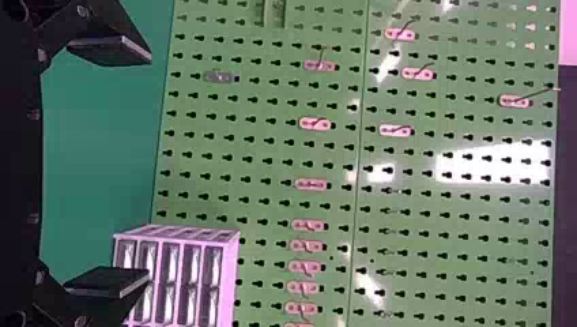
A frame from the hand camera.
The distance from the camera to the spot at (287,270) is 71.0 cm.
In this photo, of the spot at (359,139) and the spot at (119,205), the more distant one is the spot at (359,139).
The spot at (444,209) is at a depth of 72.2 cm.
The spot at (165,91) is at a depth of 73.0 cm.
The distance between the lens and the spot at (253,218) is 71.6 cm.
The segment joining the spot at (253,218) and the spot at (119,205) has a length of 29.1 cm.
